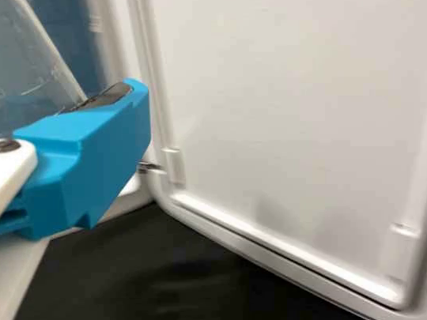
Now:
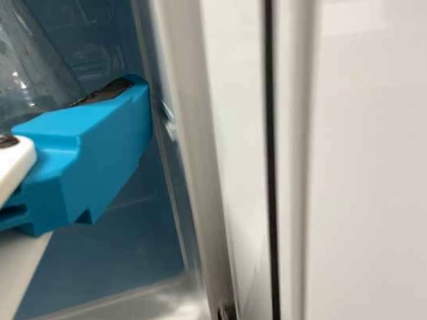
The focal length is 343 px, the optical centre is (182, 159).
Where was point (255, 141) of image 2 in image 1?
[128, 23]
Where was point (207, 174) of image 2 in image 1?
[114, 53]
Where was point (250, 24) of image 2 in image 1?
out of view
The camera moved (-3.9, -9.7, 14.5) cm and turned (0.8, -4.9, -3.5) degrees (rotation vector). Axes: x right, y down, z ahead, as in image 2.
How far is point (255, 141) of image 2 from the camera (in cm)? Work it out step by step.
In image 1: (128, 23)
Lens distortion: small
Corrected for the turn = (128, 23) rotated by (-0.8, 4.9, 3.5) degrees = (166, 28)
Parallax in y = 28 − 141 = -113 px
Pixels from centre = 28 − 159 = -131 px
Depth = (focal length × move down − pixels from centre × move ahead) / parallax = (343 × (-9.7) − (-131) × 14.5) / (-113) = (-3327.1 − (-1899.5)) / (-113) = -1427.6 / (-113) = 12.6 cm
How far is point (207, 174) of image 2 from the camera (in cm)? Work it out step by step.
In image 1: (114, 53)
Lens distortion: small
Corrected for the turn = (114, 53) rotated by (-0.8, 4.9, 3.5) degrees = (151, 56)
Parallax in y = 56 − 174 = -118 px
Pixels from centre = 56 − 159 = -103 px
Depth = (focal length × move down − pixels from centre × move ahead) / parallax = (343 × (-9.7) − (-103) × 14.5) / (-118) = (-3327.1 − (-1493.5)) / (-118) = -1833.6 / (-118) = 15.5 cm
